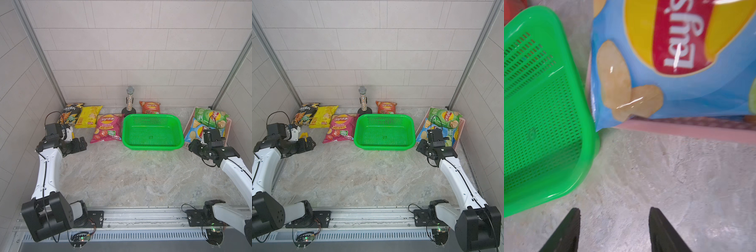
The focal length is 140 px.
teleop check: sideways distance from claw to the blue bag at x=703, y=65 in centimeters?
right 6.0
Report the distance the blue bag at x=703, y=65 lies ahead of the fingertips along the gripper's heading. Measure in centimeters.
4.5
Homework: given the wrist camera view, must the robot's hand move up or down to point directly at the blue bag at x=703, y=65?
up
